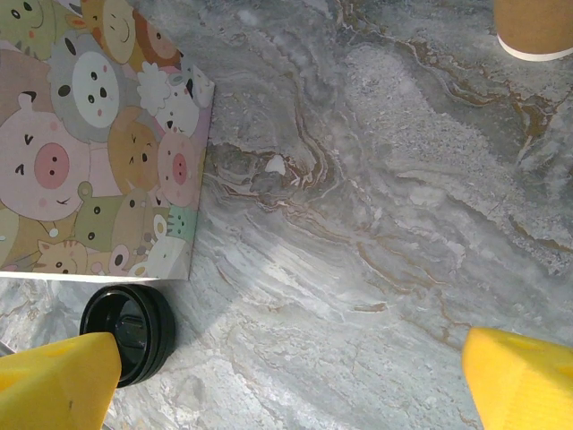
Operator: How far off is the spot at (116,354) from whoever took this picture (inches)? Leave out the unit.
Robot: 3.7
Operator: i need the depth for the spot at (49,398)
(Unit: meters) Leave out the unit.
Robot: 0.069
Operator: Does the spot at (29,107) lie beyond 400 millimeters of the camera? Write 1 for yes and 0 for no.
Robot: 0
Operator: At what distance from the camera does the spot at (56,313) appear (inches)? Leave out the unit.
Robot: 16.4
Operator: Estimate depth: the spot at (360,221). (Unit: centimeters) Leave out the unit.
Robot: 27.6
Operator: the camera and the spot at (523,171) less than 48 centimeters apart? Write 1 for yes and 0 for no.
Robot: 1
